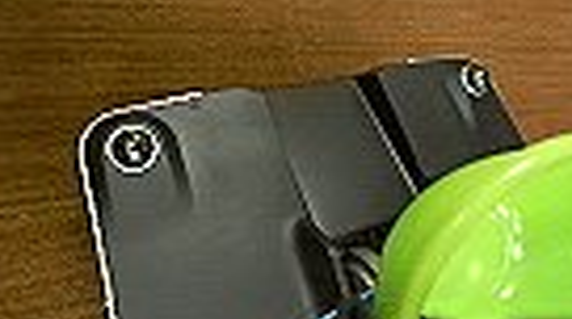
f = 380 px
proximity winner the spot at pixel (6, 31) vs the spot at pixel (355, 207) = The spot at pixel (355, 207)
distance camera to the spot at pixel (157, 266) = 42 cm
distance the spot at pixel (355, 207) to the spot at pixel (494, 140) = 27 cm
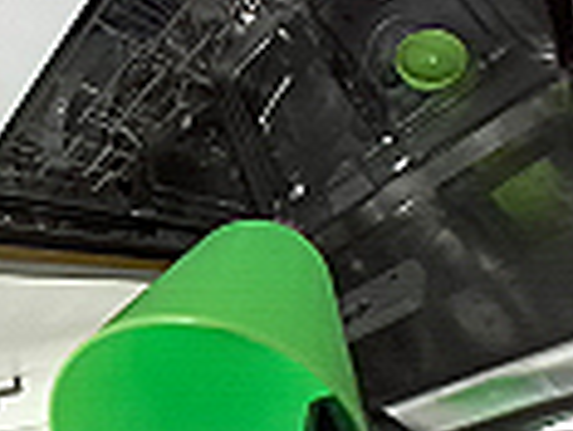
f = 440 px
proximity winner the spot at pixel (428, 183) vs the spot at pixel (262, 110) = The spot at pixel (428, 183)
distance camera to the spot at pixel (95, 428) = 13 cm
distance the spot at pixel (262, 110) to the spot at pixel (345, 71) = 18 cm
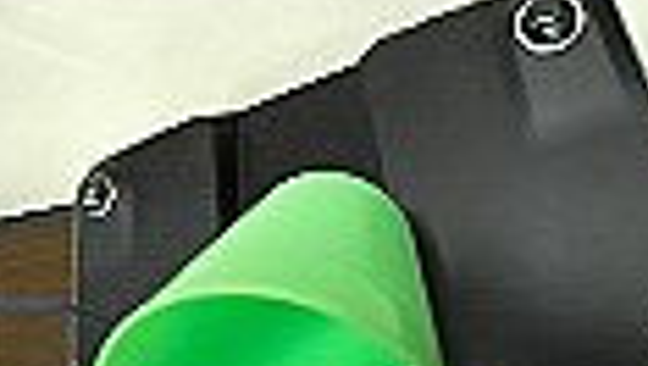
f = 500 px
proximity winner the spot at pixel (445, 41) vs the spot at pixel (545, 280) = The spot at pixel (545, 280)
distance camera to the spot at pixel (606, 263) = 35 cm
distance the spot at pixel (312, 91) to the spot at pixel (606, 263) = 35 cm
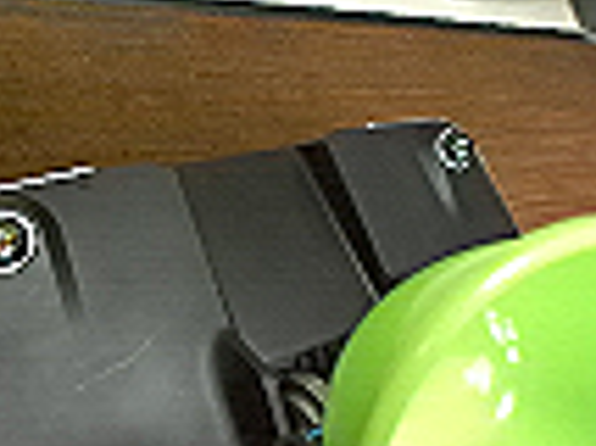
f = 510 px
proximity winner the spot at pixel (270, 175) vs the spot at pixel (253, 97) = The spot at pixel (270, 175)
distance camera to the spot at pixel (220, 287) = 47 cm
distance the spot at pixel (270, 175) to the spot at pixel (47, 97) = 31 cm
